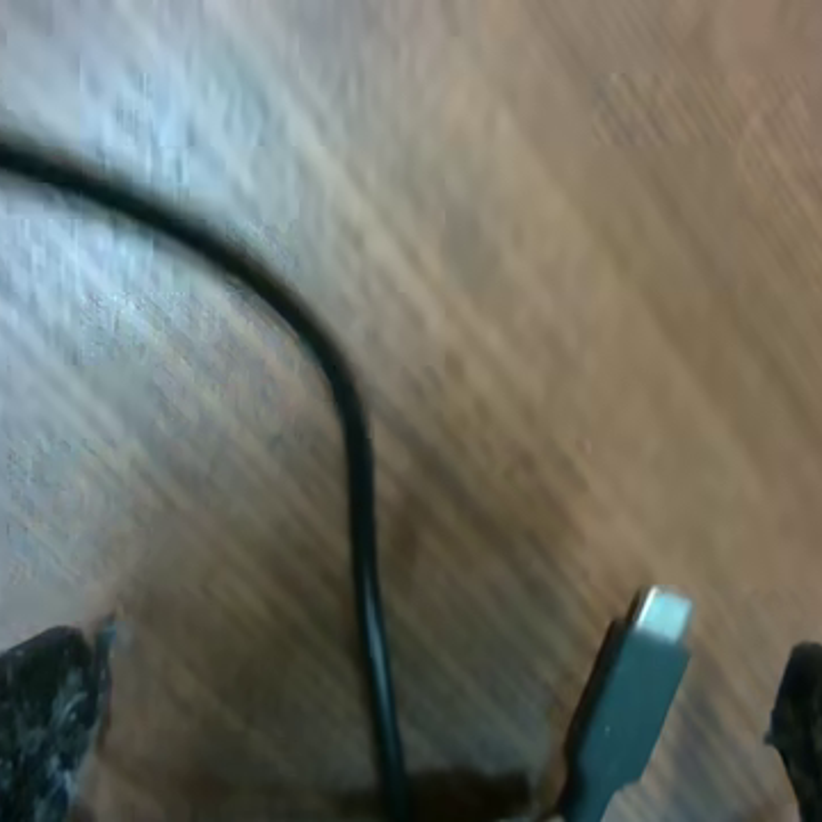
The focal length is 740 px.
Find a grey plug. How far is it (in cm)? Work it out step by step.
Location: (642, 663)
Endpoints: (585, 690), (663, 723)
Span in the image = √((663 - 585)² + (723 - 690)²) = 85 px
Actual span ≈ 1.4 cm
Distance from the camera = focal length × actual span / span in the image = 740 × 1.4 / 85 = 12.2 cm
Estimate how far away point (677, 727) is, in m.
0.128
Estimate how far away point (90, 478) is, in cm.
10.4
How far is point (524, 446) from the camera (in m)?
0.120
